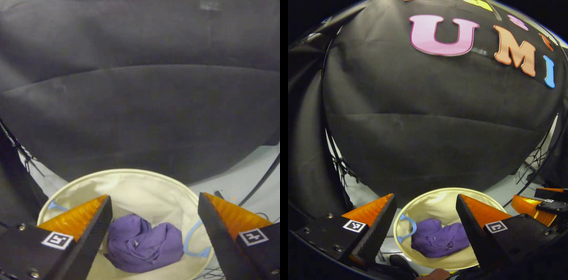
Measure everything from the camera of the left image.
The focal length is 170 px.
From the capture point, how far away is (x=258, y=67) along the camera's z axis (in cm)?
40.6

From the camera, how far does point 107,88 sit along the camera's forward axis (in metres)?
0.456

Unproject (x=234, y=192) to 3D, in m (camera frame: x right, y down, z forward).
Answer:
(0.496, 0.328, 0.744)

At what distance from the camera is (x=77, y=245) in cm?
7.7

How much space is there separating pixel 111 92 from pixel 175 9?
0.337m

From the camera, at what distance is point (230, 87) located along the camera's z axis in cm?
46.3

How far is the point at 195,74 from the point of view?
1.430ft

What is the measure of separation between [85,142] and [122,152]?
0.140 meters

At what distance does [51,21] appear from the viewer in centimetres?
31.1

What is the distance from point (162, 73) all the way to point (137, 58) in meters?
0.087

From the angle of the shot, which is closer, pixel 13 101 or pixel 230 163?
pixel 13 101

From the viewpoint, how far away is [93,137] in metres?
0.557

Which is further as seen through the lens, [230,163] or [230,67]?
[230,163]

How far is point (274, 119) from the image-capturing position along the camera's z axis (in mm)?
565

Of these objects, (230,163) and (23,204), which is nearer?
(23,204)

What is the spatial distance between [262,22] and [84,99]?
0.657m

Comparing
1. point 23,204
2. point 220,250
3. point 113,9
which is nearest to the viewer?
point 220,250

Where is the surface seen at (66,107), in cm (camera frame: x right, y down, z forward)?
(-23.2, -11.1, 47.9)

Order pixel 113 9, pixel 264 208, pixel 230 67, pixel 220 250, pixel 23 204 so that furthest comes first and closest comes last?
pixel 264 208
pixel 23 204
pixel 230 67
pixel 113 9
pixel 220 250

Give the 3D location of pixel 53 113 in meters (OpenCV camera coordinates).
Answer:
(-0.280, -0.093, 0.483)

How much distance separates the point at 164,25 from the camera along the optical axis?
346 millimetres

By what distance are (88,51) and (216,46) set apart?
1.211ft

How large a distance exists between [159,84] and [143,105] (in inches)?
3.48
